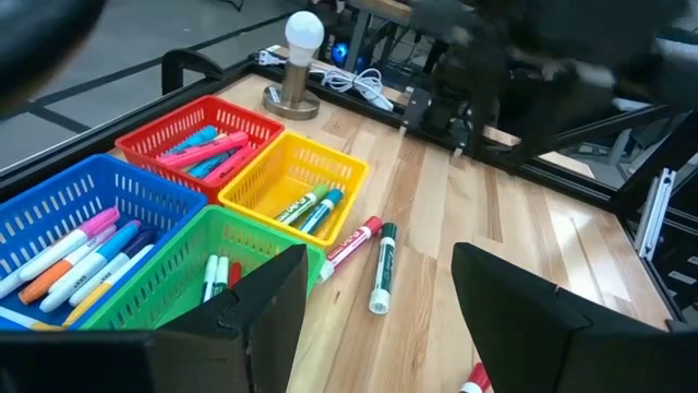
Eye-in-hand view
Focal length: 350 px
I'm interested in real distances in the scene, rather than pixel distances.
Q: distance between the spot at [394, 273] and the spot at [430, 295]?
44 mm

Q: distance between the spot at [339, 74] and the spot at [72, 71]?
2256 mm

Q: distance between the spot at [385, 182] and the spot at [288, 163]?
146 mm

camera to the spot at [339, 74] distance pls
707 mm

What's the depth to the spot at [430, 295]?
378 mm

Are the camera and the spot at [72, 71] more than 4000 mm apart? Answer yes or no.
no

